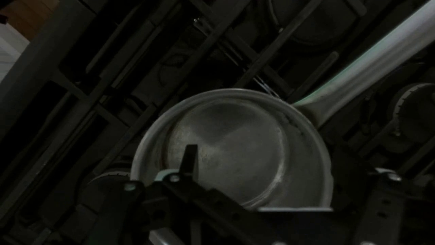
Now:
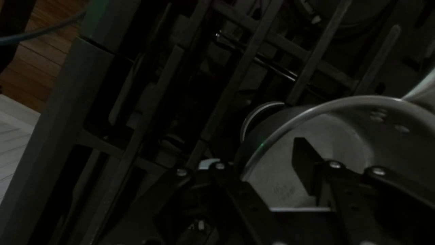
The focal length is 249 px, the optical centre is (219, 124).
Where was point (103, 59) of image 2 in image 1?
[86, 15]
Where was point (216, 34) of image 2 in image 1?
[194, 20]
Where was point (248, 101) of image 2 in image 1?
[207, 84]
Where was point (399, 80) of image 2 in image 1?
hidden
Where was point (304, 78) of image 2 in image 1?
[249, 74]
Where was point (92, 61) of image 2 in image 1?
[76, 15]
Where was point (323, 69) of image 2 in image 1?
[267, 72]
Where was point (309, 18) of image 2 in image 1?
[276, 27]
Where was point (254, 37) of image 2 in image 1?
[214, 30]
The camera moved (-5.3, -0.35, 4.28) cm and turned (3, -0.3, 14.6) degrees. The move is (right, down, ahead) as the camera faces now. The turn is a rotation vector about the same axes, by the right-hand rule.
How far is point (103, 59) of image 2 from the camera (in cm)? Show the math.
Match in image 1: (86, 15)
Lens distortion: small
Corrected for the turn = (86, 15) rotated by (-3, 0.3, -14.6) degrees = (69, 66)
Parallax in x = 69 - 103 = -34 px
Pixels from centre = 69 - 219 = -150 px
Depth = (focal length × move right - pixels from centre × move ahead) / parallax = (249 × (-5.3) - (-150) × 4.28) / (-34) = (-1319.7 - (-642)) / (-34) = -677.7 / (-34) = 19.9 cm
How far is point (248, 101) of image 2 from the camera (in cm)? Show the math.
Match in image 1: (207, 84)
Lens distortion: small
Corrected for the turn = (207, 84) rotated by (-3, 0.3, -14.6) degrees = (200, 101)
Parallax in x = 200 - 248 = -48 px
Pixels from centre = 200 - 219 = -19 px
Depth = (focal length × move right - pixels from centre × move ahead) / parallax = (249 × (-5.3) - (-19) × 4.28) / (-48) = (-1319.7 - (-81.32)) / (-48) = -1238.38 / (-48) = 25.8 cm
